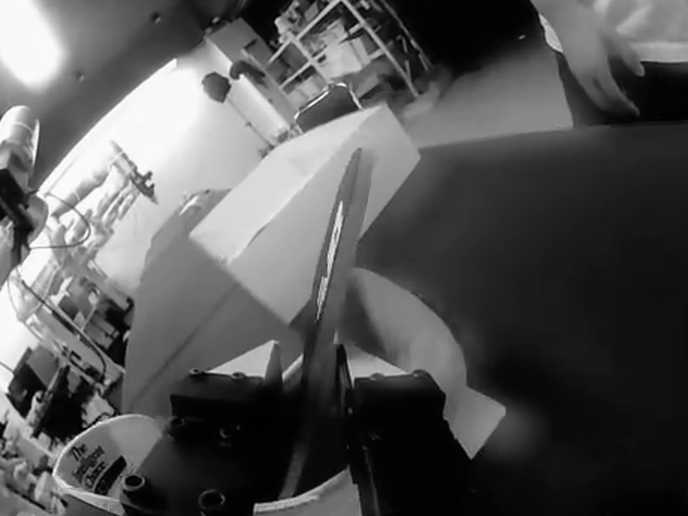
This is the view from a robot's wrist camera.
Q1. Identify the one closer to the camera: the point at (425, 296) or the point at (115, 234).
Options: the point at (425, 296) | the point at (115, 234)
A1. the point at (425, 296)

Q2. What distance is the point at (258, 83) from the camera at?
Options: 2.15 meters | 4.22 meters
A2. 4.22 meters

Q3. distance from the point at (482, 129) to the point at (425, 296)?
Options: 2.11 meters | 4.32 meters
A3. 2.11 meters

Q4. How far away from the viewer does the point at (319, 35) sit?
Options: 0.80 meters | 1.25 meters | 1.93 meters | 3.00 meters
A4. 3.00 meters

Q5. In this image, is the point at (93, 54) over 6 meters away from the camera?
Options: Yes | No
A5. No

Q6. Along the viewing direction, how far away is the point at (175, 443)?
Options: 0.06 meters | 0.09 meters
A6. 0.06 meters

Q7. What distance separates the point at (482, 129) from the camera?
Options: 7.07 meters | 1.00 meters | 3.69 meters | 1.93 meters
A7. 1.93 meters

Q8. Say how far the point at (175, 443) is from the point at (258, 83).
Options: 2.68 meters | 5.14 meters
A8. 5.14 meters

